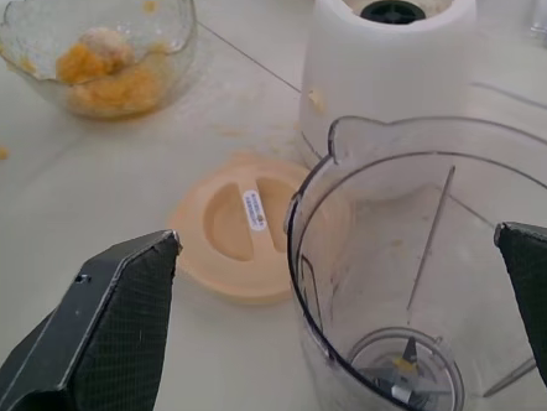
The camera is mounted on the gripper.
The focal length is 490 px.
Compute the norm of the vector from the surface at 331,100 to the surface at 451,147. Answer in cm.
I'd say 15.7 centimeters.
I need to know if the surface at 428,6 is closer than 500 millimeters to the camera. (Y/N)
Y
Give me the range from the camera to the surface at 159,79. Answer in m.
The camera is 0.456 meters from the surface at 159,79.
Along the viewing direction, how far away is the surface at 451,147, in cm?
Approximately 20.4 centimeters.
